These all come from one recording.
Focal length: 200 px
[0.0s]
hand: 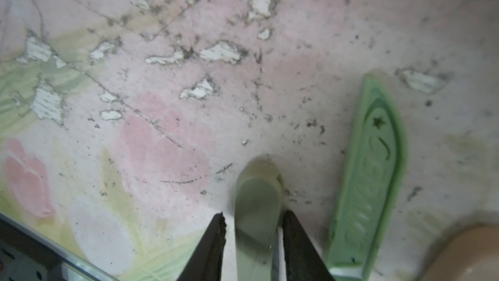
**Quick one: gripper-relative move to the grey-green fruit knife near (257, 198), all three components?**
Right: 0.1 inches, then up: 0.8 inches, then back: 0.1 inches

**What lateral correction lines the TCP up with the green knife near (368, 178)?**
Right: 1.7 inches

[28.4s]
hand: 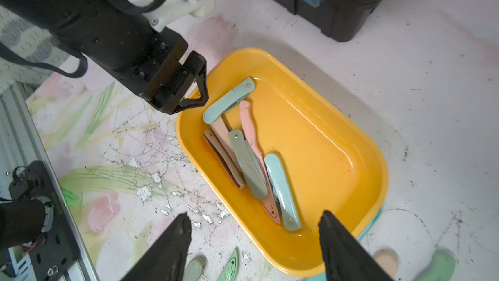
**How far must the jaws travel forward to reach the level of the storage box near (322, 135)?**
~6.9 inches

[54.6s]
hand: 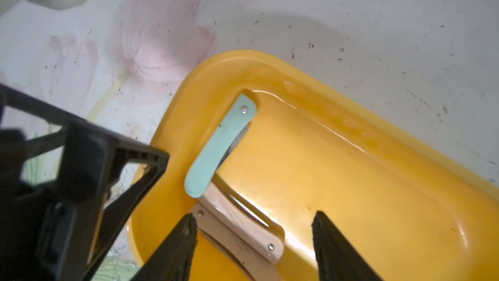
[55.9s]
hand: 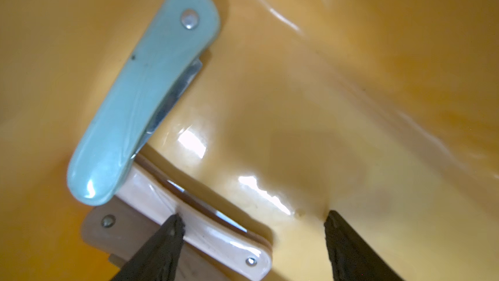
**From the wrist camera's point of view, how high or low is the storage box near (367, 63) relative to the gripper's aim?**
Up: 2.7 inches

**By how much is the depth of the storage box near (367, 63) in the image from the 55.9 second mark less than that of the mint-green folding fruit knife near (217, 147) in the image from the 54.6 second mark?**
3.8 inches

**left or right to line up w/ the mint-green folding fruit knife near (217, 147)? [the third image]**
Left

